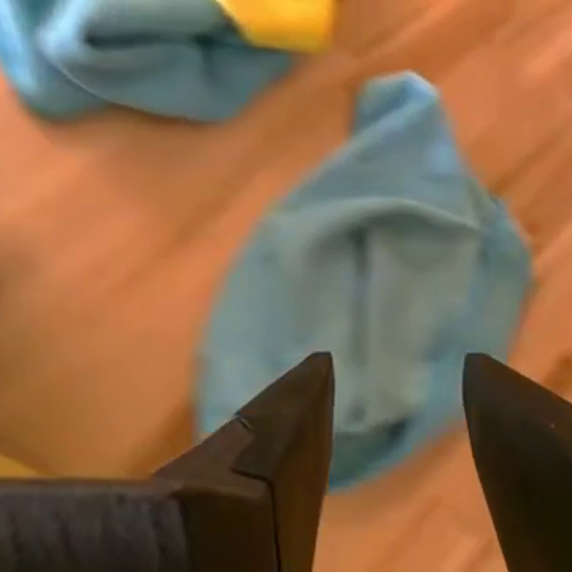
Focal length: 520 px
**In the direction the fingers point, how far is the teal-blue microfiber towel at (154,56) ahead of the jaws? (in metres)**
roughly 0.196 meters

**Compute the lateral displacement of the teal-blue microfiber towel at (154,56) from the center of the fingertips. (in metres)**
left: 0.117 meters

**Based on the wrist camera, what up or down move of the end effector aligns it with the teal-blue microfiber towel at (154,56)? (in metres)**
up: 0.079 meters

